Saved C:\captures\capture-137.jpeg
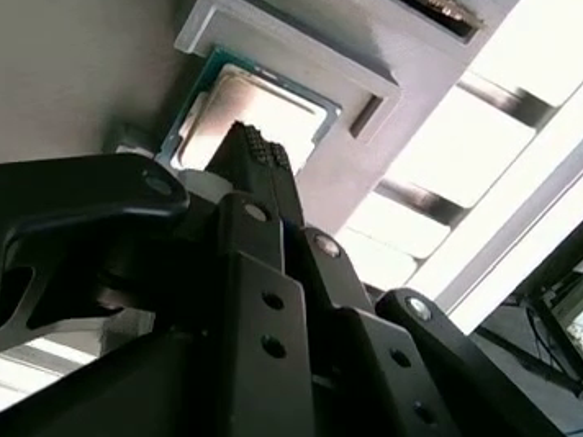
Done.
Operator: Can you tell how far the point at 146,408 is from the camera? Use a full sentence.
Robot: The distance between the lens and the point at 146,408 is 73 mm.
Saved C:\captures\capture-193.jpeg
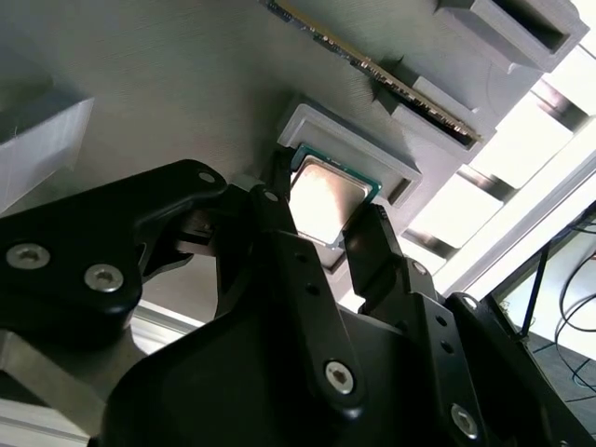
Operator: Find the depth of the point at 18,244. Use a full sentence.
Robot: Along the camera's viewing axis, the point at 18,244 is 66 mm out.
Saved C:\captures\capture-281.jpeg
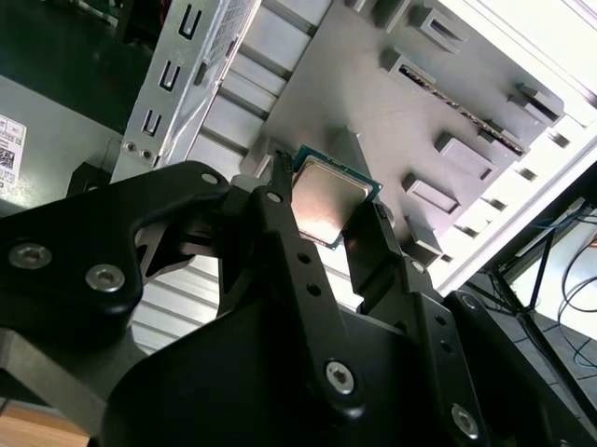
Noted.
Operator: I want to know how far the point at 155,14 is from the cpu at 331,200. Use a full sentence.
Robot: distance from the point at 155,14 to the cpu at 331,200 is roughly 104 mm
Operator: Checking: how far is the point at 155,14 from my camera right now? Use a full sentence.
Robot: The point at 155,14 has a depth from the camera of 147 mm.
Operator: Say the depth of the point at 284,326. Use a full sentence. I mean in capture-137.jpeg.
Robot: The camera's distance to the point at 284,326 comes out to 90 mm.
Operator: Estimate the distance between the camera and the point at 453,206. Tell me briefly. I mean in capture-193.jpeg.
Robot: The camera depth at the point at 453,206 is 175 mm.
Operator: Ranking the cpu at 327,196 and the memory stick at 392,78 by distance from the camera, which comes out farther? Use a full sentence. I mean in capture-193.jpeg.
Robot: For the cpu at 327,196 versus the memory stick at 392,78, the deeper object is the cpu.
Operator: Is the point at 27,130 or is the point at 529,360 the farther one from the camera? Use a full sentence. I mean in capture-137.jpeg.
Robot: Comparing the point at 529,360 and the point at 27,130, the more distant object is the point at 529,360.
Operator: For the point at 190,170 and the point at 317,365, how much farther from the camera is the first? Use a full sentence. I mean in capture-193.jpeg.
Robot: With the point at 317,365 set to zero depth, the point at 190,170 sits at 45 mm.
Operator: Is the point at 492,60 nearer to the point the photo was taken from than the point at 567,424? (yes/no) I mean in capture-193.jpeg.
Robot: No.
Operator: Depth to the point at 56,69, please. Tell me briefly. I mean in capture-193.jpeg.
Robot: The point at 56,69 is at a depth of 134 mm.
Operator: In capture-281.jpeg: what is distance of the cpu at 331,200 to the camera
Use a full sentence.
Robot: The range from the camera to the cpu at 331,200 is 151 mm.
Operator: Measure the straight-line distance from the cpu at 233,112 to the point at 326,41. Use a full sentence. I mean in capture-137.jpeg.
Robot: Measured point to point, the cpu at 233,112 and the point at 326,41 are 29 mm apart.
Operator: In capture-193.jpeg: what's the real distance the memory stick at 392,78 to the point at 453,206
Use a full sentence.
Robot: The segment joining the memory stick at 392,78 and the point at 453,206 has a length of 86 mm.
